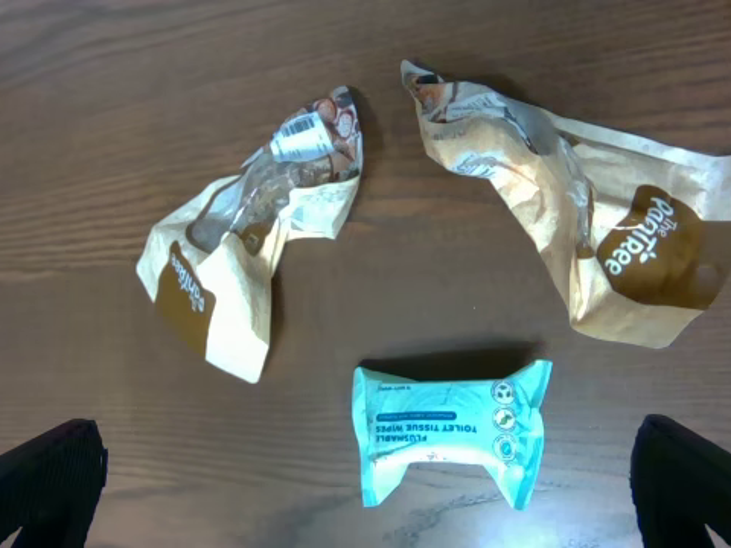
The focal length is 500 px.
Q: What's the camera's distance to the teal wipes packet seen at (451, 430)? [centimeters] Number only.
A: 28.7
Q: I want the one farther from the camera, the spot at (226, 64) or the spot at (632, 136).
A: spot at (226, 64)
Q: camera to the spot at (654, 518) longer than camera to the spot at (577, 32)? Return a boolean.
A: false
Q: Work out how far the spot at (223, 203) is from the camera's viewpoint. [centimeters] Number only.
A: 37.7
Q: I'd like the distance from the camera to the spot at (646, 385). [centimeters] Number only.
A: 30.8
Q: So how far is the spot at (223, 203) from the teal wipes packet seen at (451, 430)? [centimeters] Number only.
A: 23.3
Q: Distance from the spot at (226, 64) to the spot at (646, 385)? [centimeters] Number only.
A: 38.8
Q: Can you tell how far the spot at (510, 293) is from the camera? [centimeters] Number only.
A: 33.2
